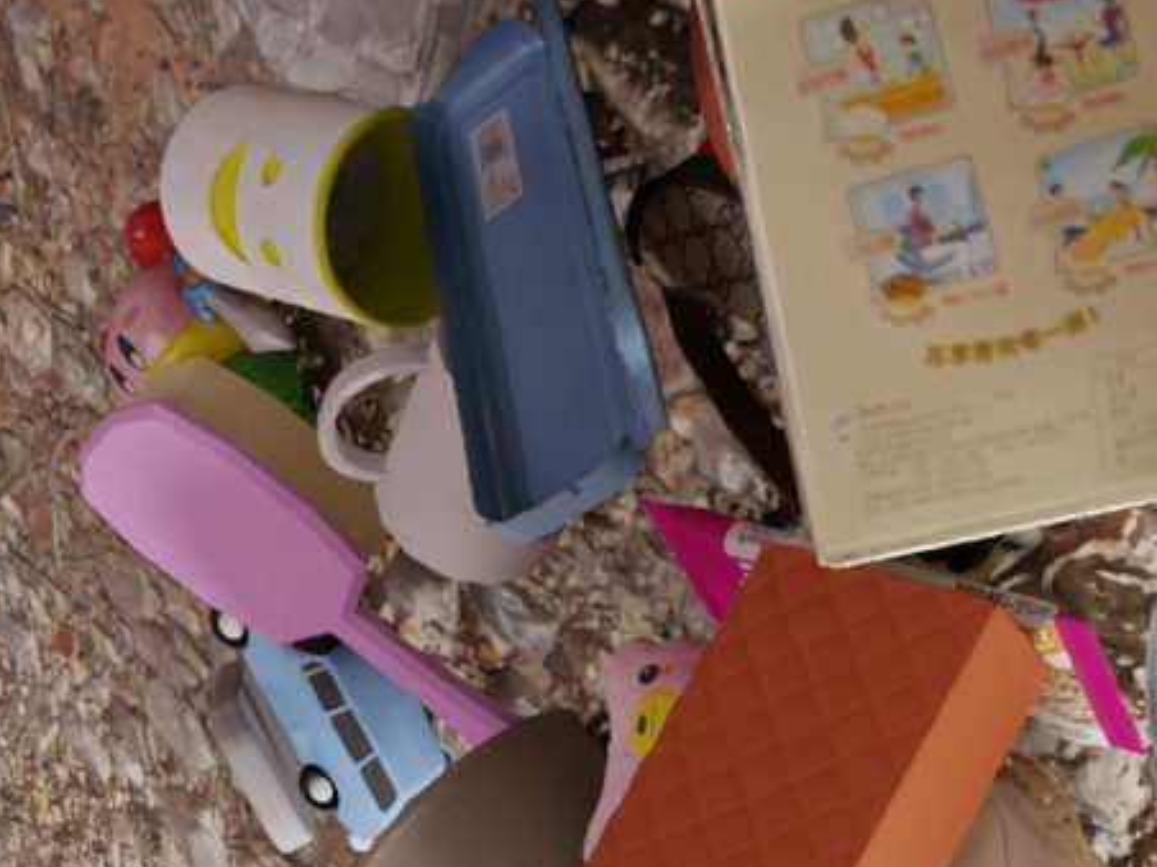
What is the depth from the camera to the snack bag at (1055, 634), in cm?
81.0
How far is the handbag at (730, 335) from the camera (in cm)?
76.9
